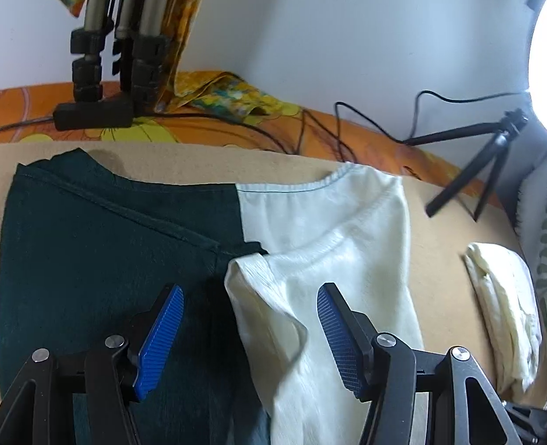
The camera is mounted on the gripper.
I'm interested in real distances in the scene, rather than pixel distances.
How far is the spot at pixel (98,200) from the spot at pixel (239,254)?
8.7 centimeters
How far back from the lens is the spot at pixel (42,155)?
13.1 centimeters
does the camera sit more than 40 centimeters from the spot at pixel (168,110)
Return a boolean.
False
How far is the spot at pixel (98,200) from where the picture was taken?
12.8 centimeters
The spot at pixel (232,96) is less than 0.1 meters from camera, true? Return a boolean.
False
